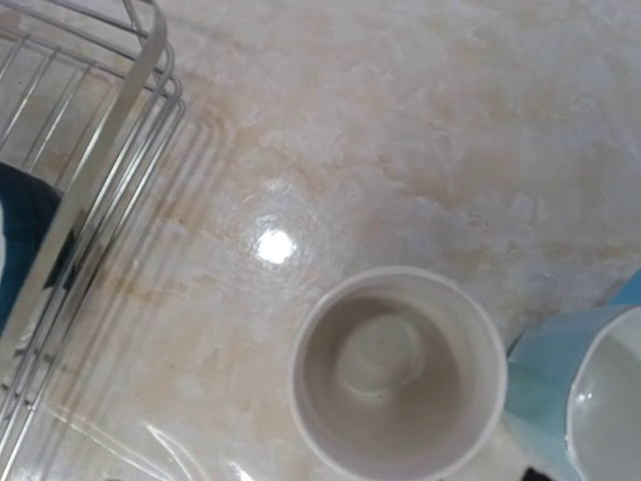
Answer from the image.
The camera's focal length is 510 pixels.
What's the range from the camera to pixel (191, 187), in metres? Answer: Approximately 0.297 metres.
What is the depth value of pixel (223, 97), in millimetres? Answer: It's roughly 305 millimetres from the lens.
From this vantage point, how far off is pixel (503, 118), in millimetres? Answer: Approximately 296 millimetres.
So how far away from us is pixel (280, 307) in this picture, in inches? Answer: Roughly 11.2 inches.
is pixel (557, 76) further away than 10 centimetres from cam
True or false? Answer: True.
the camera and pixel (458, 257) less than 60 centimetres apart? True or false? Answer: True.
